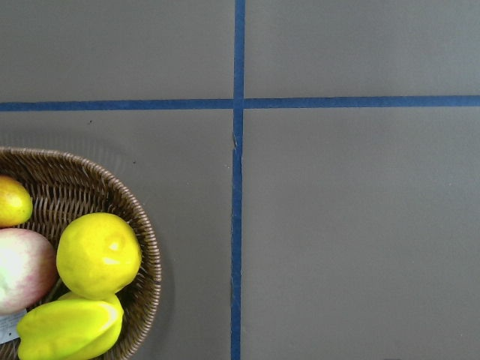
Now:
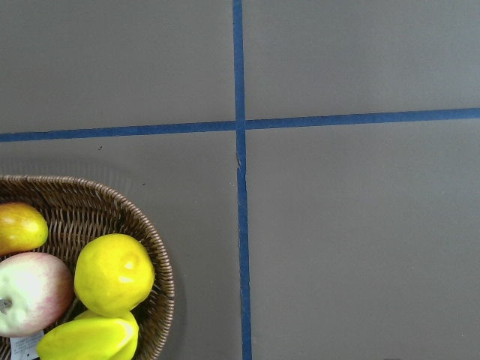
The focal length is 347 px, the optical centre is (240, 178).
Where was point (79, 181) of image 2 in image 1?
[65, 155]
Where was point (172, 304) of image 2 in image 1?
[158, 288]
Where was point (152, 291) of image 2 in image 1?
[139, 274]
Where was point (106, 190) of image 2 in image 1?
[93, 167]
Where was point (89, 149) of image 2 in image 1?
[78, 123]
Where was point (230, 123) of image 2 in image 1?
[227, 101]
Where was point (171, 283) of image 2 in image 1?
[158, 266]
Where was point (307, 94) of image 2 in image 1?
[311, 73]
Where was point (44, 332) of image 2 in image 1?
[27, 311]
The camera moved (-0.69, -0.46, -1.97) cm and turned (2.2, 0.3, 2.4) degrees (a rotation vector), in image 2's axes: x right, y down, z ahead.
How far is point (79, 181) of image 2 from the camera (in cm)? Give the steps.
Match in image 1: (65, 155)
Lens distortion: small
With the camera's turn undone = (65, 155) rotated by (-2.2, -0.3, -2.4) degrees = (62, 176)
Disparity in x = 62 - 79 = -17 px
Pixels from centre = 62 - 240 = -178 px
Depth = (focal length × move right - pixels from centre × move ahead) / disparity = (347 × (-0.69) - (-178) × (-1.97)) / (-17) = (-239.43 - 350.66) / (-17) = -590.09 / (-17) = 34.7 cm
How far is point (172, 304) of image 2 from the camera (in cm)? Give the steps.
Match in image 1: (158, 288)
Lens distortion: small
With the camera's turn undone = (158, 288) rotated by (-2.2, -0.3, -2.4) degrees = (160, 306)
Disparity in x = 160 - 172 = -12 px
Pixels from centre = 160 - 240 = -80 px
Depth = (focal length × move right - pixels from centre × move ahead) / disparity = (347 × (-0.69) - (-80) × (-1.97)) / (-12) = (-239.43 - 157.6) / (-12) = -397.03 / (-12) = 33.1 cm
